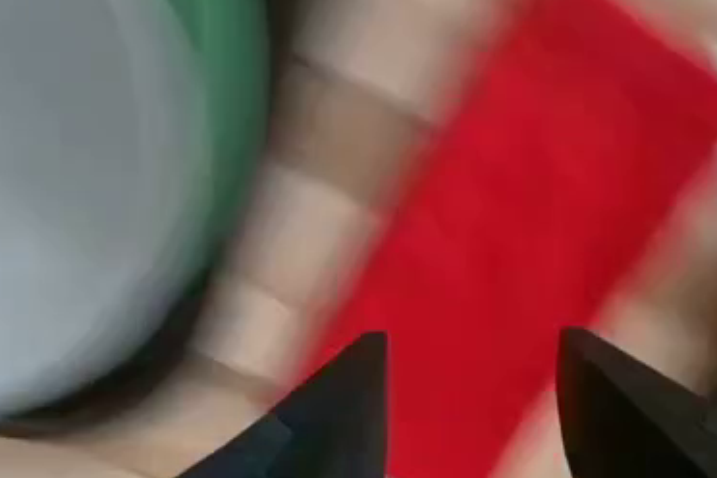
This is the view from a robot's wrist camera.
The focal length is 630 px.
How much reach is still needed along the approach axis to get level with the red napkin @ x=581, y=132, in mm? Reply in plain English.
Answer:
The gripper's remaining advance to be level with the red napkin @ x=581, y=132 is 166 mm.
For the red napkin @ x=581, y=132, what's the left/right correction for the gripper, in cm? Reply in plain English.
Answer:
Laterally, the red napkin @ x=581, y=132 lies away from the gripper tips by 6.1 cm to the right.
